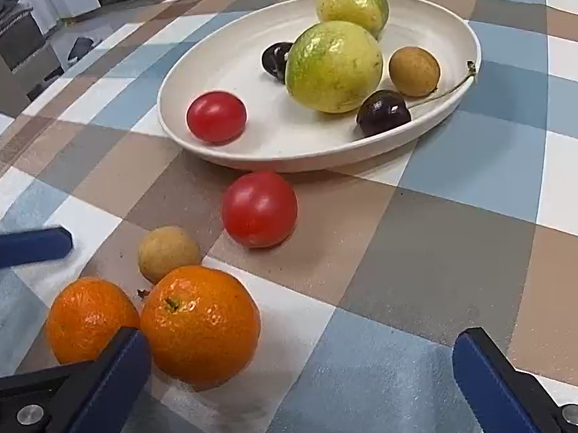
- Cutting a strip off one side of this photo to lose the brown longan but keep the small brown fruit near (x=413, y=71), which side should I cut, left or right?
- left
- Should a person facing the camera turn right to look at the small brown fruit near (x=413, y=71)?
- no
- Pushing the brown longan away from the green-yellow fruit near (x=334, y=65): right or left, camera view?
- left
- If objects in the photo were listed from top to bottom, which of the small brown fruit near (x=413, y=71) or the brown longan would come later?
- the brown longan
